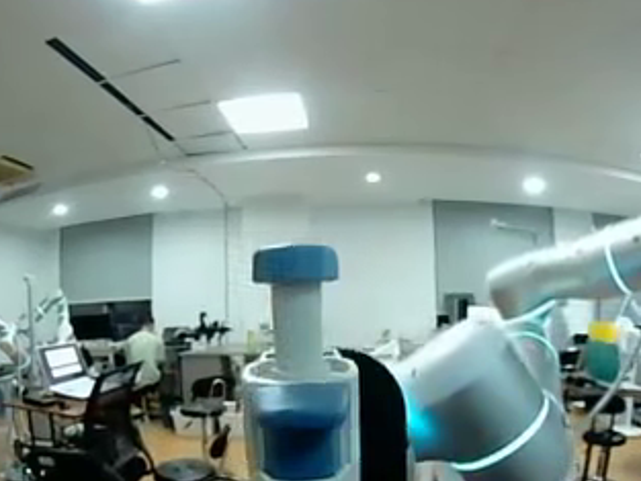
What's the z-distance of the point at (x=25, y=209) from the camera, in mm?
Around 4526 mm.
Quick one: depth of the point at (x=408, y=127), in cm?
Around 359.5 cm.
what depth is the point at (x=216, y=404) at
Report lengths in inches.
Around 99.2 in.
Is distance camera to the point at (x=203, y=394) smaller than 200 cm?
Nope.
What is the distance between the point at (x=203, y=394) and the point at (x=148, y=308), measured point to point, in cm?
Around 327.9 cm.
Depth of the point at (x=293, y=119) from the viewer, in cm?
Around 331.8 cm.
